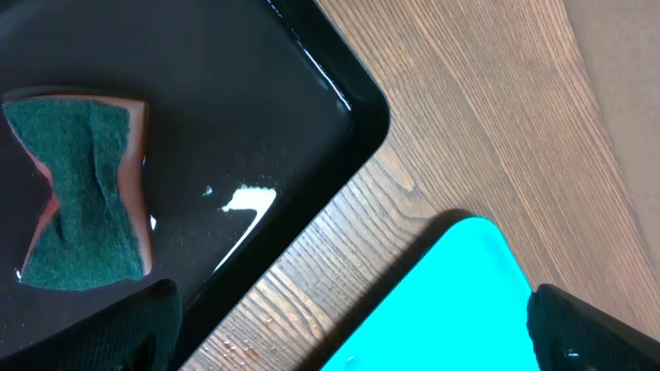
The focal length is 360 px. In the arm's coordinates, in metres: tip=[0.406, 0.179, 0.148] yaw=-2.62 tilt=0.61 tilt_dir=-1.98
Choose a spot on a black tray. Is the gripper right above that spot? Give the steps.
Black tray: at (215, 44)
Spot straight below the gripper: (236, 203)
Gap right in the picture ≈ -0.010 m
Gap up in the picture ≈ 0.096 m
Picture right, in the arm's axes = (cos(yaw), sin(yaw)) = (cos(-2.62), sin(-2.62)) = (-0.867, -0.498)
Picture up, in the arm's axes = (-sin(yaw), cos(yaw)) = (0.498, -0.867)
Move = gap right · picture right + gap up · picture up = -0.010 · (-0.867, -0.498) + 0.096 · (0.498, -0.867) = (0.056, -0.078) m
New position = tip + move = (0.406, 0.179) + (0.056, -0.078) = (0.462, 0.101) m
Distance to move = √(0.056² + (-0.078)²) = 0.096 m
Lined up (within 0.02 m)? 0.096 ≥ 0.02, so no
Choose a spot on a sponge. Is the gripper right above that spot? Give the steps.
Sponge: at (80, 132)
Spot straight below the gripper: (236, 203)
Gap right in the picture ≈ -0.073 m
Gap up in the picture ≈ 0.043 m
Picture right, in the arm's axes = (cos(yaw), sin(yaw)) = (cos(-2.62), sin(-2.62)) = (-0.867, -0.498)
Picture up, in the arm's axes = (-sin(yaw), cos(yaw)) = (0.498, -0.867)
Move = gap right · picture right + gap up · picture up = -0.073 · (-0.867, -0.498) + 0.043 · (0.498, -0.867) = (0.085, -0.001) m
New position = tip + move = (0.406, 0.179) + (0.085, -0.001) = (0.491, 0.178) m
Distance to move = √(0.085² + (-0.001)²) = 0.085 m
Lined up (within 0.02 m)? 0.085 ≥ 0.02, so no
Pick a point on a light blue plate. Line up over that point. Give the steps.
Light blue plate: at (446, 325)
Spot straight below the gripper: (236, 203)
Gap right in the picture ≈ 0.187 m
Gap up in the picture ≈ -0.132 m
Picture right, in the arm's axes = (cos(yaw), sin(yaw)) = (cos(-2.62), sin(-2.62)) = (-0.867, -0.498)
Picture up, in the arm's axes = (-sin(yaw), cos(yaw)) = (0.498, -0.867)
Move = gap right · picture right + gap up · picture up = 0.187 · (-0.867, -0.498) + (-0.132) · (0.498, -0.867) = (-0.228, 0.021) m
New position = tip + move = (0.406, 0.179) + (-0.228, 0.021) = (0.178, 0.200) m
Distance to move = √((-0.228)² + 0.021²) = 0.229 m
Lined up before the move (within 0.02 m)? 0.229 ≥ 0.02, so no
